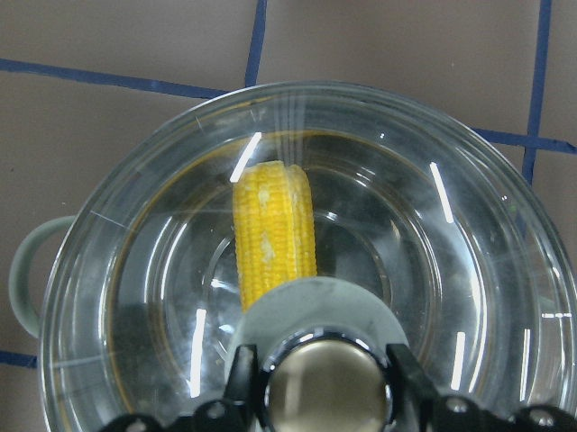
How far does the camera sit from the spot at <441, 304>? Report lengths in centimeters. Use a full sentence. The spot at <441, 304> appears at a camera distance of 27.2 cm.
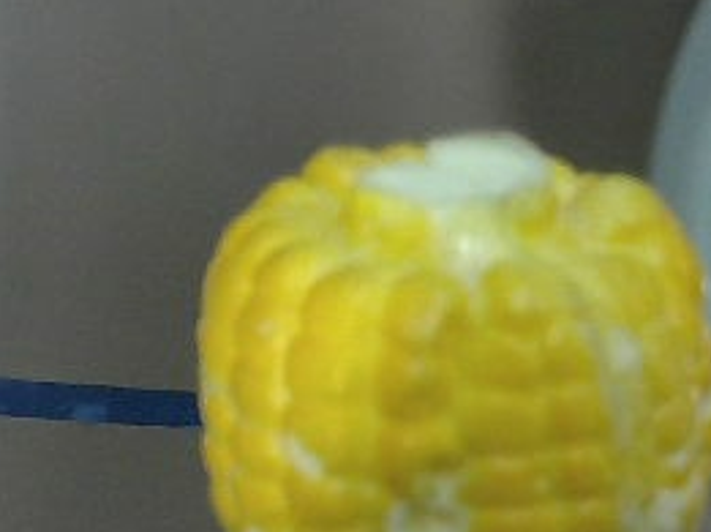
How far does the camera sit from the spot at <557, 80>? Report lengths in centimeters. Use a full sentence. The spot at <557, 80> appears at a camera distance of 34.9 cm.
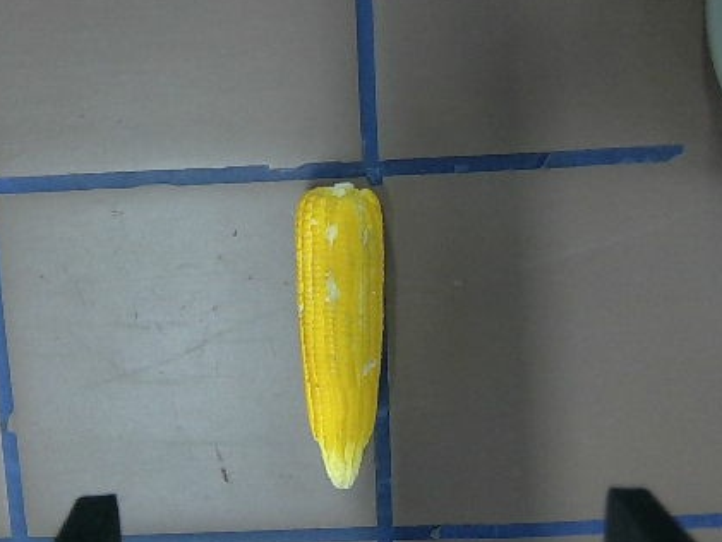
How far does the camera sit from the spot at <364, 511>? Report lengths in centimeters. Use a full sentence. The spot at <364, 511> appears at a camera distance of 52.6 cm.
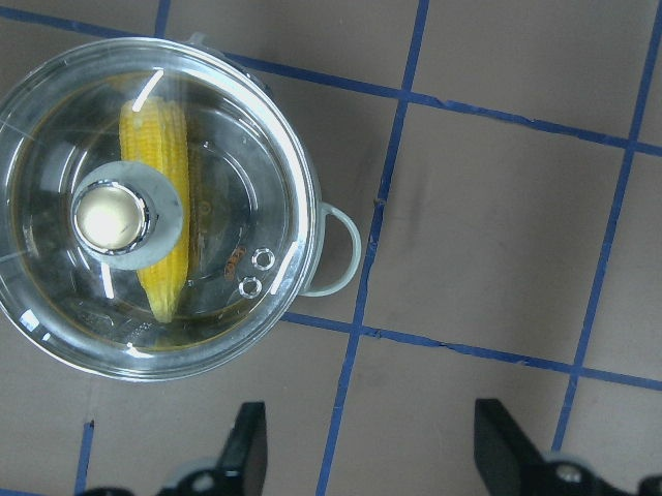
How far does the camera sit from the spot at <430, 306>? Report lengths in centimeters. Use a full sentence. The spot at <430, 306> appears at a camera distance of 48.6 cm.
